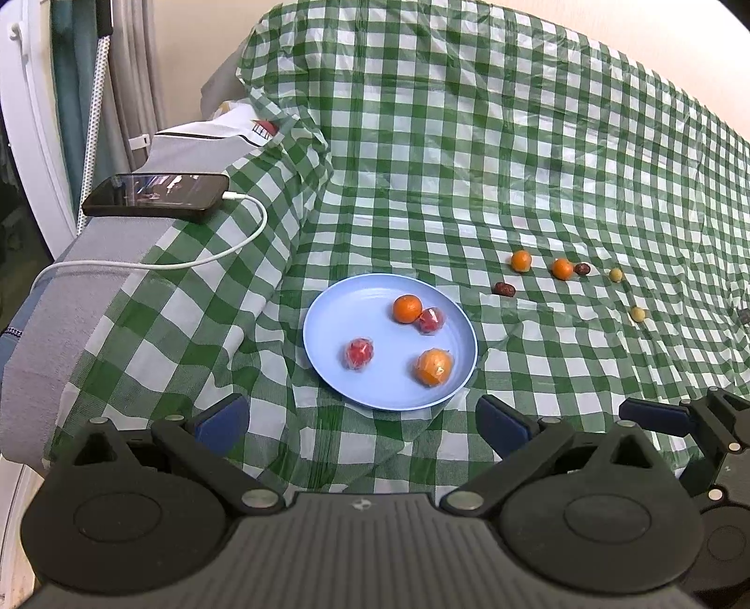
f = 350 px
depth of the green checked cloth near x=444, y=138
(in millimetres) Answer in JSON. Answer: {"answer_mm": 601}
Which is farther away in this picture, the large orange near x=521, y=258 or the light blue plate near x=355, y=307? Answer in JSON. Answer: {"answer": "large orange"}
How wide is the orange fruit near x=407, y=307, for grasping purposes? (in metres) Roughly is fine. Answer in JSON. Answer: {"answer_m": 0.04}
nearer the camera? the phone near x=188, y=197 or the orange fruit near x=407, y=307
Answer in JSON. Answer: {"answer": "phone"}
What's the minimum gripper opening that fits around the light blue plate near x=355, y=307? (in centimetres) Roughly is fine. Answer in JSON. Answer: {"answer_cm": 20}
